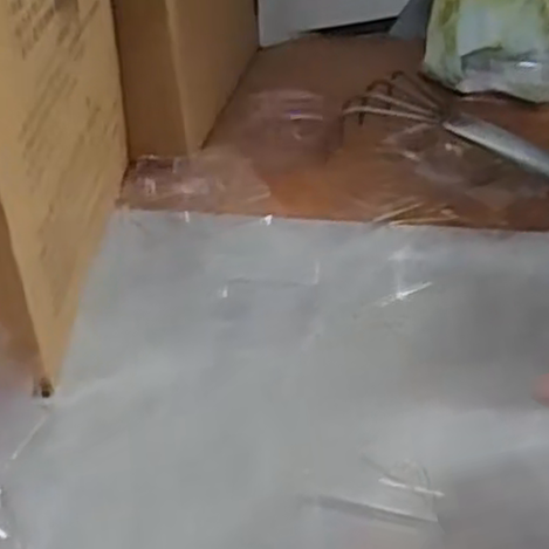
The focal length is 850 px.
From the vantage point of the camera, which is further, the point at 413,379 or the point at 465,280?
the point at 465,280

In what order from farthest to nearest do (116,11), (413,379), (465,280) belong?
(116,11) → (465,280) → (413,379)

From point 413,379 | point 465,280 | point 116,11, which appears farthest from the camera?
point 116,11

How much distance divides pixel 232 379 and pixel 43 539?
0.14 metres

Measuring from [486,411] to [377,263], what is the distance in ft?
0.52

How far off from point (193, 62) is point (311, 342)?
0.979ft

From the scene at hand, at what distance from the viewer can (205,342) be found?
547 mm

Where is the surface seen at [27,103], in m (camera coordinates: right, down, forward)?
(-0.132, -0.092, 0.468)

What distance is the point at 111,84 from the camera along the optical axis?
0.66m

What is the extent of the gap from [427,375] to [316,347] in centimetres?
7.4

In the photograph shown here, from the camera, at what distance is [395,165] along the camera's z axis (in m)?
0.72

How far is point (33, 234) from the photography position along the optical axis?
48.1 cm

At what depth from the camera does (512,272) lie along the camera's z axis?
0.60m

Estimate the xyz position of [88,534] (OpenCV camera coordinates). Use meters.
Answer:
(-0.094, 0.132, 0.438)

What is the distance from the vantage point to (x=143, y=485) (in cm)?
45.9

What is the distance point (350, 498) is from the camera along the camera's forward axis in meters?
0.45

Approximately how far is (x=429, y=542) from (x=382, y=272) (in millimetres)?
227

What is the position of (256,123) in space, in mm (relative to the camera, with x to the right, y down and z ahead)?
(-15, -137, 774)

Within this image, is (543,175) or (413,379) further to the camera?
(543,175)

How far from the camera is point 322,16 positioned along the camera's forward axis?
0.95 meters

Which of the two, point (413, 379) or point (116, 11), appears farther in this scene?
point (116, 11)

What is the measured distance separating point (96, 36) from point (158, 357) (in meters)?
0.24

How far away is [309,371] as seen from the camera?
0.52 metres
